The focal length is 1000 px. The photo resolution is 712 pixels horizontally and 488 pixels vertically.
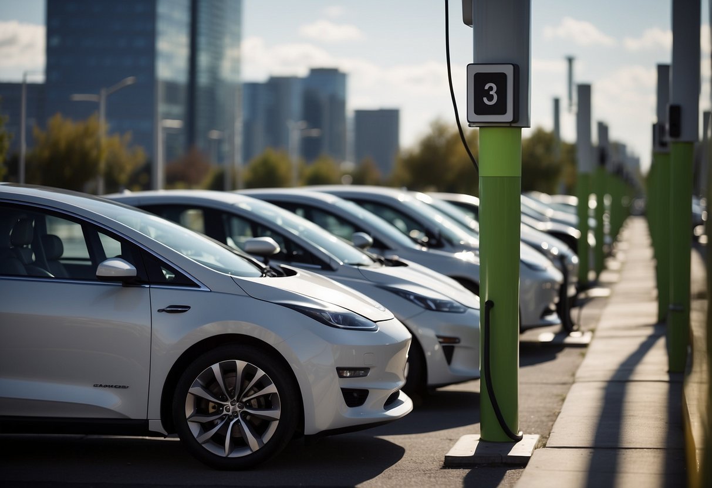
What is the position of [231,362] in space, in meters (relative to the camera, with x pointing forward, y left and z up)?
(5.59, 0.70, -0.66)

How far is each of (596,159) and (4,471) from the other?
64.8ft

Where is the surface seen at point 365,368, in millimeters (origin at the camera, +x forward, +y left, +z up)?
(5734, -54, -718)

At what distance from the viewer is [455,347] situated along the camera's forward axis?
776 centimetres

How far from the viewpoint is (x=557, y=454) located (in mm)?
5980

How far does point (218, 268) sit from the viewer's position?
19.7ft

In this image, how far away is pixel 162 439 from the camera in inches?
264

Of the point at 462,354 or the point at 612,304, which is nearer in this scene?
the point at 462,354

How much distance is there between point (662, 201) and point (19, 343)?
8990 mm

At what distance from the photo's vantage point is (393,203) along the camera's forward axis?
37.3 feet

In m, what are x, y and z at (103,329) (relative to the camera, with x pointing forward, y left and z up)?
(5.61, 1.42, -0.48)

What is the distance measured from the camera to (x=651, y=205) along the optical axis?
98.6 feet

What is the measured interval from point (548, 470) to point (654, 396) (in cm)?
266

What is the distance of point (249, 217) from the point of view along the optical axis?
841 cm

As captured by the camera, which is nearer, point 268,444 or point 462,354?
point 268,444

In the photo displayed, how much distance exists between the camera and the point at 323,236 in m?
8.59

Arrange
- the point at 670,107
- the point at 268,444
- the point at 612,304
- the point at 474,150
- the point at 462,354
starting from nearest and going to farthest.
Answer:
the point at 268,444, the point at 462,354, the point at 670,107, the point at 612,304, the point at 474,150

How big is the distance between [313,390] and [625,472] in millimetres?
1783

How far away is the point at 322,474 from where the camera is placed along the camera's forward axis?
5.72m

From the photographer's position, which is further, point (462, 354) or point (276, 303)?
point (462, 354)

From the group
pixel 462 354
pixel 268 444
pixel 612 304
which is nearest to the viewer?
pixel 268 444

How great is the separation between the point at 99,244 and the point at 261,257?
263 centimetres

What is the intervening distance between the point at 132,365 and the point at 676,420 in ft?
12.4
